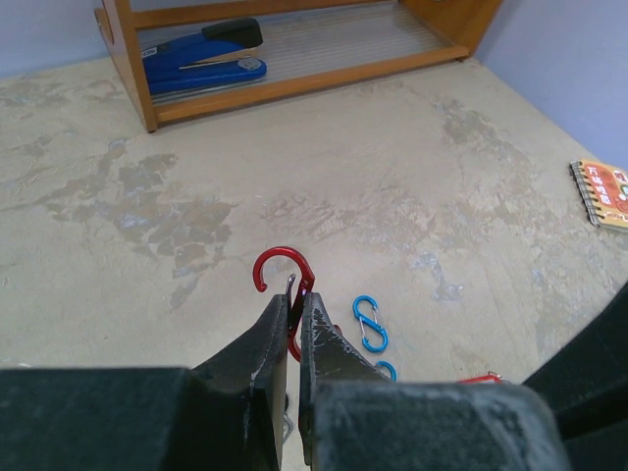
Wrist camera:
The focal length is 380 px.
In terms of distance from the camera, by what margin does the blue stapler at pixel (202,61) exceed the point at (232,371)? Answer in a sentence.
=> Depth difference is 364 mm.
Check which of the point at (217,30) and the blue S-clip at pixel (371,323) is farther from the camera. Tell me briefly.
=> The point at (217,30).
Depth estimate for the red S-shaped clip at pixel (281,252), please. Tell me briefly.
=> Estimated at 143 mm.
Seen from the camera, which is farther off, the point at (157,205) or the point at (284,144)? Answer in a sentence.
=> The point at (284,144) is farther.
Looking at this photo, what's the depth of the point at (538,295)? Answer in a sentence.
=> It's roughly 390 mm from the lens.
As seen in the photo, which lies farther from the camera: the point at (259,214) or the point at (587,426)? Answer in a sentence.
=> The farther one is the point at (259,214).
